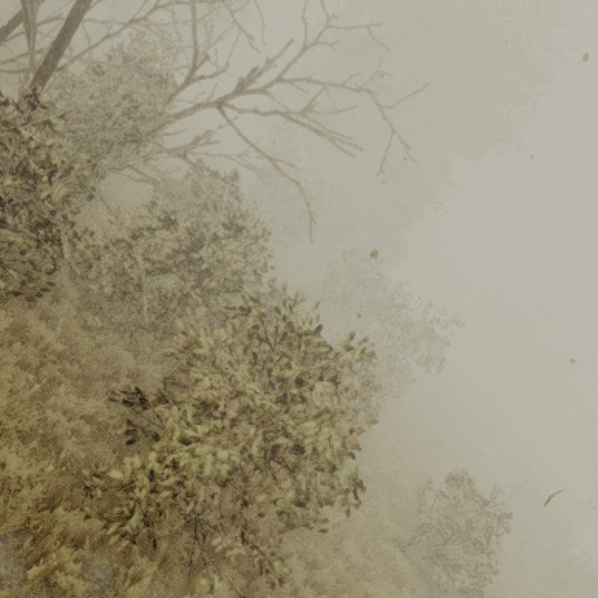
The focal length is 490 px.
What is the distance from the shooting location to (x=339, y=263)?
20.7 metres

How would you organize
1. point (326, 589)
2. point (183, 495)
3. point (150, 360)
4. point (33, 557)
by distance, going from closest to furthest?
1. point (33, 557)
2. point (183, 495)
3. point (326, 589)
4. point (150, 360)

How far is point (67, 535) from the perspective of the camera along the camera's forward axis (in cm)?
460

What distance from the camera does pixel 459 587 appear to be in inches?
399

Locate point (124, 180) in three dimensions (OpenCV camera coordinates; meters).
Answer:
(-5.39, -3.54, 15.56)

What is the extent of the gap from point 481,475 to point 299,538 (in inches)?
729

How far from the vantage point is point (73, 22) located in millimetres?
6337

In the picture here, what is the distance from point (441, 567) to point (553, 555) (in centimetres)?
1136

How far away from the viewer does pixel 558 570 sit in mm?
16933

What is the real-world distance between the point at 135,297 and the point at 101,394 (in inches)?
81.4

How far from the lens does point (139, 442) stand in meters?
5.99

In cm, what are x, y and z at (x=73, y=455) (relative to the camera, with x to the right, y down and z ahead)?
(-271, 189, 563)

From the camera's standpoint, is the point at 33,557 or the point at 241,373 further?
the point at 241,373

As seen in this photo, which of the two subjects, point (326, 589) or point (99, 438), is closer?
point (99, 438)

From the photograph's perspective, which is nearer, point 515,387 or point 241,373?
point 241,373

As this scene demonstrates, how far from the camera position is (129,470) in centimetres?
459

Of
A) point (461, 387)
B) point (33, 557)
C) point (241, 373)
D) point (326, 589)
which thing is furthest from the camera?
point (461, 387)

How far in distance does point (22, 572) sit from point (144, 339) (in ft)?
14.8

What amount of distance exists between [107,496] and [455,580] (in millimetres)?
8194

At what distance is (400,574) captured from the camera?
9.45m

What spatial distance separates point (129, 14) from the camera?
34.0 m
